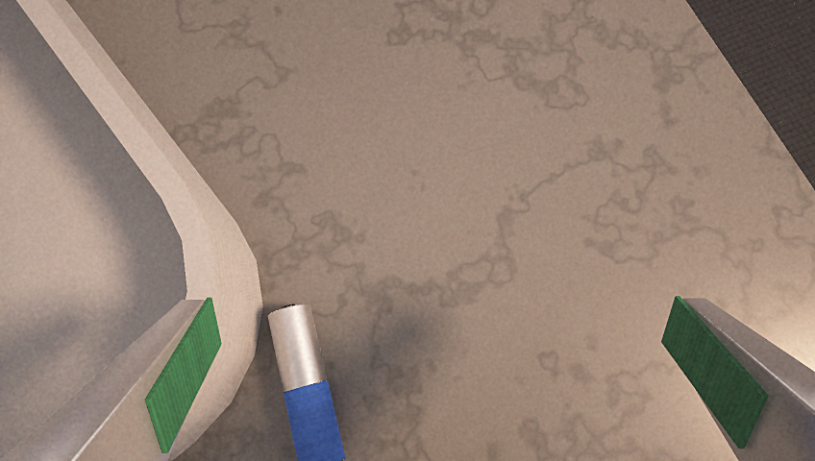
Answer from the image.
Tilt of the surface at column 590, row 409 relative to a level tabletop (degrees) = 0
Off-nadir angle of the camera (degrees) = 15
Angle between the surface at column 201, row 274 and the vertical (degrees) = 90
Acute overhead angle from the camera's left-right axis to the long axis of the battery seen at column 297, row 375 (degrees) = 74
